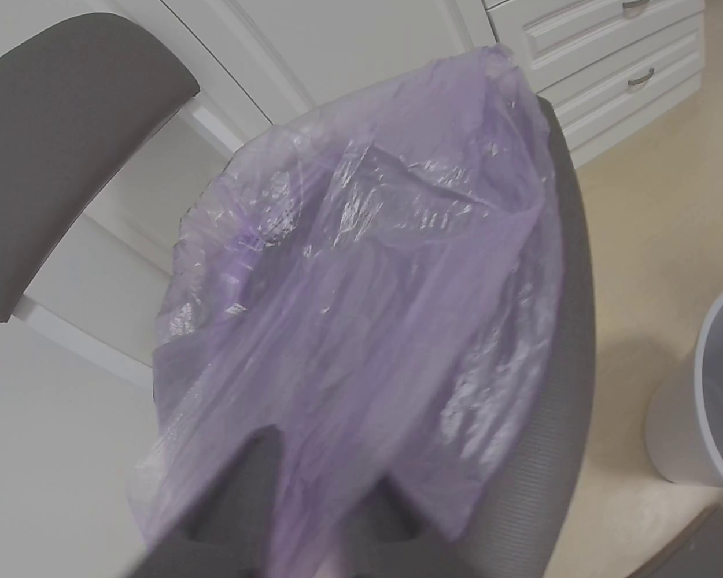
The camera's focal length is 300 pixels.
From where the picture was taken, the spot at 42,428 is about 337 millimeters away.
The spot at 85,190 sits 219 millimeters from the camera.
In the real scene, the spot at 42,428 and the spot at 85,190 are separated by 507 millimeters, point to point.
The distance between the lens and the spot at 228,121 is 399 millimeters.
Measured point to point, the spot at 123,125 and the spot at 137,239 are 335 millimeters apart.
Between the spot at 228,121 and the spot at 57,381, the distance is 623 millimeters.
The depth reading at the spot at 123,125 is 239 millimeters.
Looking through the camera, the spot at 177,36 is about 282 millimeters away.
